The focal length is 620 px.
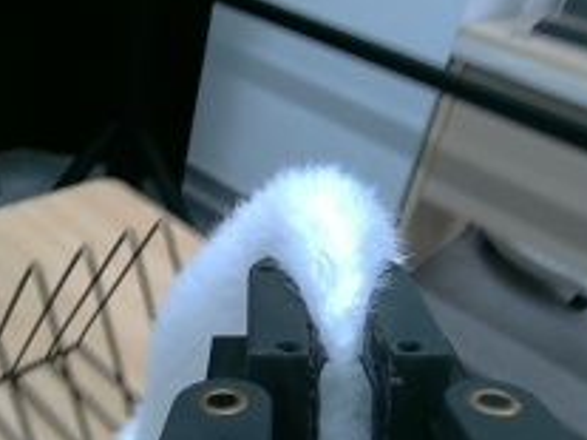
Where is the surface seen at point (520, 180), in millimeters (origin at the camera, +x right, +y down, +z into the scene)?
(515, -88, 1428)

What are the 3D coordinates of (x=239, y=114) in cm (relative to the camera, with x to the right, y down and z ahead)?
(-15.9, -30.6, 183.3)

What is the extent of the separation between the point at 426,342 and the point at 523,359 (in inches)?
66.03

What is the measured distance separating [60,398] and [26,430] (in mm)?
38

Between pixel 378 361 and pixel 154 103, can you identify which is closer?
pixel 378 361

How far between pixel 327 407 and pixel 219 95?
1.824m

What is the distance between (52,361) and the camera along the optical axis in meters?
0.499

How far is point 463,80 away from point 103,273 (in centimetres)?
73.9

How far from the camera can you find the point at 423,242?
1823 millimetres

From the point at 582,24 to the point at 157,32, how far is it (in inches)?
41.95

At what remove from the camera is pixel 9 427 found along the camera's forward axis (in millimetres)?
435

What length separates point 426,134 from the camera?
1.516 m

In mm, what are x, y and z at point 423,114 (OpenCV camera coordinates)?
(308, -247, 1495)

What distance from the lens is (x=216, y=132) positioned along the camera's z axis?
75.21 inches

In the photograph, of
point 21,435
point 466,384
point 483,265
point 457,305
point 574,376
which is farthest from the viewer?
point 483,265

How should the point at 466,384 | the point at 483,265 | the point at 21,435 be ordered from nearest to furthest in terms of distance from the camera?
the point at 466,384 < the point at 21,435 < the point at 483,265

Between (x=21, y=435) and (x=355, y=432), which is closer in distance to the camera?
(x=355, y=432)

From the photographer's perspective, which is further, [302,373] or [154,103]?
[154,103]

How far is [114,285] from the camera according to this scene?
58.0cm

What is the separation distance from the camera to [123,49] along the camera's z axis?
1.551 meters

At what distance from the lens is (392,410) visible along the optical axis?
0.077 m

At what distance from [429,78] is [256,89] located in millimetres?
739

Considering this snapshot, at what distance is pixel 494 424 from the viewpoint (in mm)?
65
